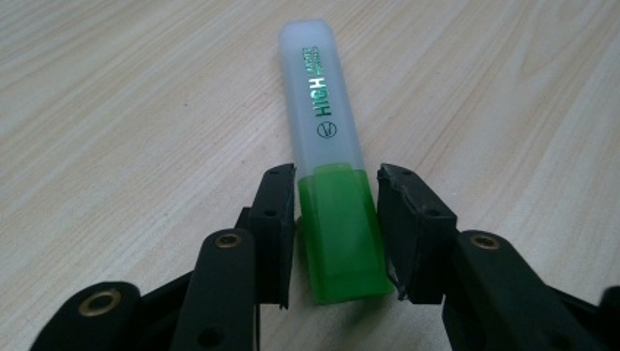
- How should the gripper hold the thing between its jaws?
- Close gently on both sides of the green end, so the plastic isn't crushed or knocked out of line.
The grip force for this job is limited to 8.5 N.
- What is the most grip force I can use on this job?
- You can use up to 8.5 N of grip force.
- How far off is the surface at [299, 258] from whoever took this picture in centimeters? Use a full sentence.
- The depth of the surface at [299, 258] is 9.5 centimeters.
- Is the surface at [380, 255] more distant from the camera than 14 centimeters?
- Nope.
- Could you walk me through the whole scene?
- A flat highlighter with a green end and a whitish, printed body lies on a pale wood-grain surface. Two black gripper jaws reach in from the bottom of the view, one on each side of the green end.
- the depth at the marker at [329, 160] in centimeters? Use a full sentence.
- The marker at [329, 160] sits 9.7 centimeters from the camera.
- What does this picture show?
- It shows a black two-jaw gripper positioned around the green end of a highlighter on a light wood-grain surface.
